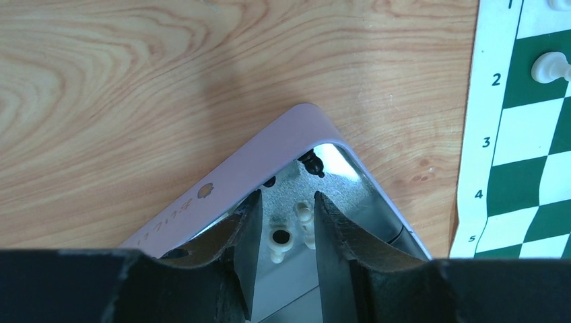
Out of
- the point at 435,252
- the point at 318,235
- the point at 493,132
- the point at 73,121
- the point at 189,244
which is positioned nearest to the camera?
the point at 189,244

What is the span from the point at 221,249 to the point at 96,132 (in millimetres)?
111

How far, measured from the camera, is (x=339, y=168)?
0.555 ft

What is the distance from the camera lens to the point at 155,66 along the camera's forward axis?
135 mm

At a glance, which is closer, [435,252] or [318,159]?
[318,159]

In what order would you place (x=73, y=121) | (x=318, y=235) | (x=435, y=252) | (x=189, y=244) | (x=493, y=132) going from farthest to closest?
1. (x=435, y=252)
2. (x=493, y=132)
3. (x=73, y=121)
4. (x=318, y=235)
5. (x=189, y=244)

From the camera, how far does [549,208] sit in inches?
7.95

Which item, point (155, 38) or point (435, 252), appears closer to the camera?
point (155, 38)

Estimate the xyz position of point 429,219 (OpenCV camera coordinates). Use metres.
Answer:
(0.094, 0.037, 0.196)

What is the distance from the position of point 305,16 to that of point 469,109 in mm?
105

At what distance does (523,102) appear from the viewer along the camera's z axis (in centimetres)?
16.4

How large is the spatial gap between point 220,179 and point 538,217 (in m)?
0.22

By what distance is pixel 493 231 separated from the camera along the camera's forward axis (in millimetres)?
204

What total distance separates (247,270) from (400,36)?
0.13m

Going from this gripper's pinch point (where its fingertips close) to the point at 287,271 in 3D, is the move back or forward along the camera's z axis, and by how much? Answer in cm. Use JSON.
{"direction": "forward", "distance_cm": 5.2}

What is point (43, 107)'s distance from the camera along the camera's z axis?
0.14 m

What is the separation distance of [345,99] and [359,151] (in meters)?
0.03

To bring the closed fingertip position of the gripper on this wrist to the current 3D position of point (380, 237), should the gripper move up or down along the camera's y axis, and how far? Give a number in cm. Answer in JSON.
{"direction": "down", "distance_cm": 3.1}

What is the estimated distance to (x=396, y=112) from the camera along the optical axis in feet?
0.52

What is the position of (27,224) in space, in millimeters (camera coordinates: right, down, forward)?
(-149, 34, 163)

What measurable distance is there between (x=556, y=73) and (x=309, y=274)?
0.609ft

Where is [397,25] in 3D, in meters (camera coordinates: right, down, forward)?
(0.051, -0.067, 0.139)

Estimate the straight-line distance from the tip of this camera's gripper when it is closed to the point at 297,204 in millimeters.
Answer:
28

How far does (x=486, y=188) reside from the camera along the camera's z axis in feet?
0.62

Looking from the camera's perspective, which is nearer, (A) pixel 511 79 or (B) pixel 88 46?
(B) pixel 88 46

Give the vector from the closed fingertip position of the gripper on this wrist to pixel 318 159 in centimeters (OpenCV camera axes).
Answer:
(1.6, -2.0, 1.0)

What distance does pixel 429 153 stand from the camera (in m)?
0.17
